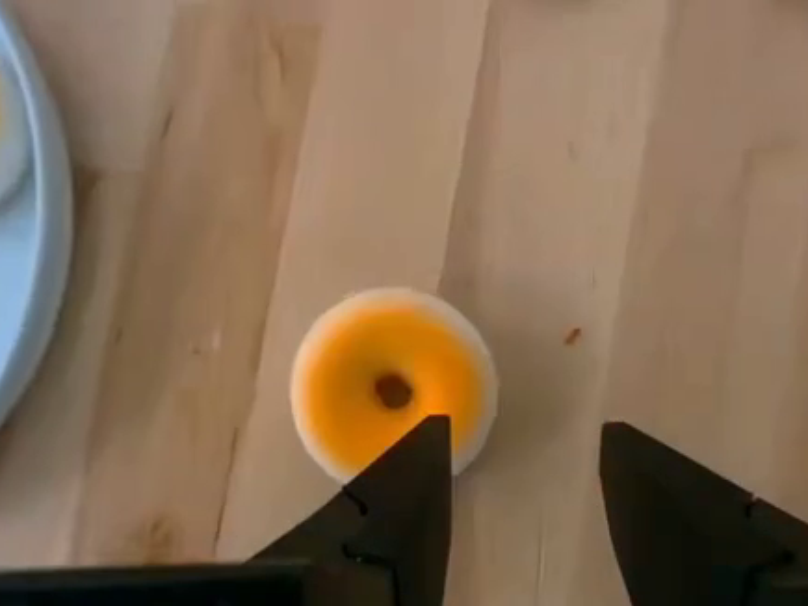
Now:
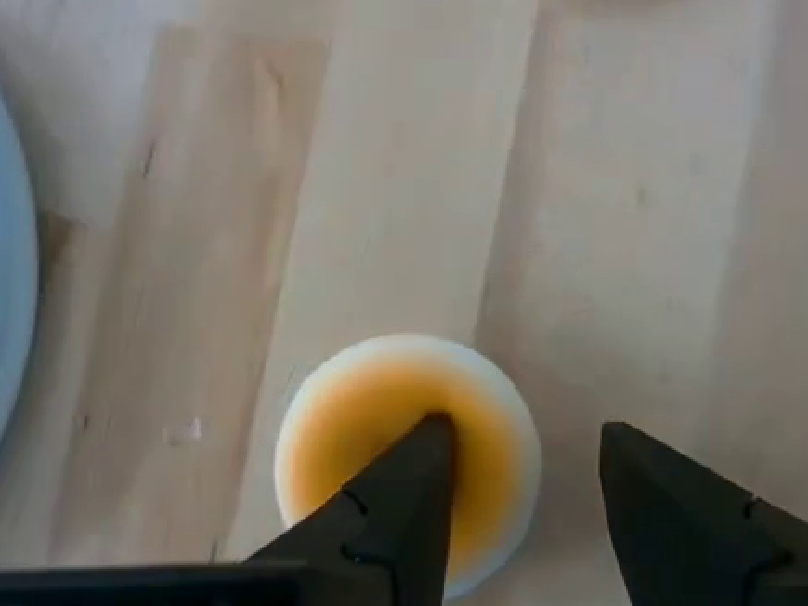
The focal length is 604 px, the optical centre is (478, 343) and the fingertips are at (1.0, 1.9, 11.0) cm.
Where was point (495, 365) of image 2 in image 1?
[459, 312]
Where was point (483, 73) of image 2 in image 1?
[447, 56]
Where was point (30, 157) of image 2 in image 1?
[61, 115]
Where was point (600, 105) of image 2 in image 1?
[540, 84]
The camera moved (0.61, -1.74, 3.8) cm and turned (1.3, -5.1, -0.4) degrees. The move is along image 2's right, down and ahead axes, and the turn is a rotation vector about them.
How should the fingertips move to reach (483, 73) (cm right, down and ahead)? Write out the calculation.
In image 1: (447, 56)
Lens distortion: small
Corrected for the turn = (447, 56) rotated by (-1.3, 5.1, 0.4) degrees = (503, 73)
Parallax in x = 503 - 483 = 20 px
Pixels from centre = 503 - 478 = 25 px
Depth = (focal length × move right - pixels from centre × move ahead) / parallax = (604 × 0.61 - 25 × 3.8) / 20 = (368.44 - 95) / 20 = 273.44 / 20 = 13.7 cm
Right of the camera = (x - centre x) × depth / focal length = (483 - 478) × 13.7 / 604 = 0.1 cm
Down from the camera = (y - centre y) × depth / focal length = (73 - 343) × 13.7 / 604 = -6.1 cm
Offset = (right, down, depth) - fingertips = (0.1, -6.1, 13.7) - (1.0, 1.9, 11.0) = (-0.9, -8.0, 2.7) cm
Between the fingers? no
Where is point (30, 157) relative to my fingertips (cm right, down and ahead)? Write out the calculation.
In image 1: (61, 115)
Lens distortion: small
Corrected for the turn = (61, 115) rotated by (-1.3, 5.1, 0.4) degrees = (140, 140)
Parallax in x = 140 - 30 = 110 px
Pixels from centre = 140 - 478 = -338 px
Depth = (focal length × move right - pixels from centre × move ahead) / parallax = (604 × 0.61 - (-338) × 3.8) / 110 = (368.44 - (-1284.4)) / 110 = 1652.84 / 110 = 15.0 cm
Right of the camera ≈ -11.3 cm
Down from the camera ≈ -4.7 cm
Offset = (right, down, depth) - fingertips = (-11.3, -4.7, 15.0) - (1.0, 1.9, 11.0) = (-12.3, -6.6, 4.0) cm
Between the fingers? no
